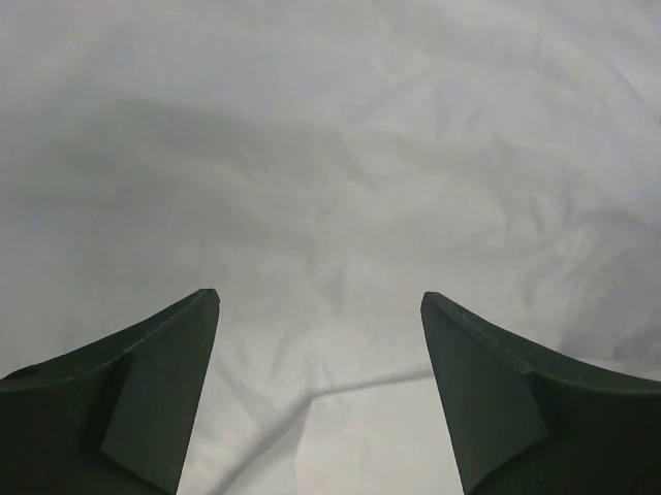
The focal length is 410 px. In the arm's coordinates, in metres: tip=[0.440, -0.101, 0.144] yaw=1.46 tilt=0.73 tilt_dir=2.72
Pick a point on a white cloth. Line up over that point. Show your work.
White cloth: at (322, 160)
Where the gripper would land: (271, 243)
Offset right in the image ≈ 0.033 m
Offset up in the image ≈ 0.054 m
Image right, in the arm's axes = (cos(yaw), sin(yaw)) = (cos(1.46), sin(1.46)) = (0.111, 0.994)
Image up, in the arm's axes = (-sin(yaw), cos(yaw)) = (-0.994, 0.111)
Move = offset right * image right + offset up * image up = 0.033 * (0.111, 0.994) + 0.054 * (-0.994, 0.111) = (-0.050, 0.039) m
Target = tip + move = (0.440, -0.101) + (-0.050, 0.039) = (0.390, -0.062) m
Distance to move = sqrt((-0.050)^2 + 0.039^2) = 0.063 m
Lined up before the move (within 0.02 m)? 0.063 >= 0.02, so no
